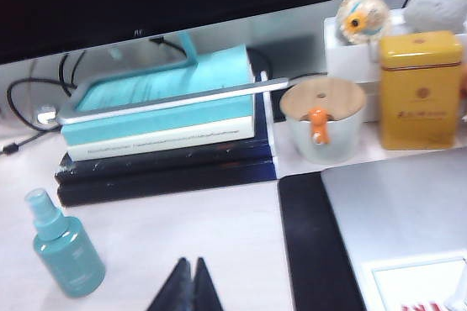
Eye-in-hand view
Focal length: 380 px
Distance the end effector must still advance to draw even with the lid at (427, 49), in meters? roughly 0.340 meters
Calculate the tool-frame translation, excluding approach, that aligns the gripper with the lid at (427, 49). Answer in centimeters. right: 21.7 centimeters and down: 7.7 centimeters
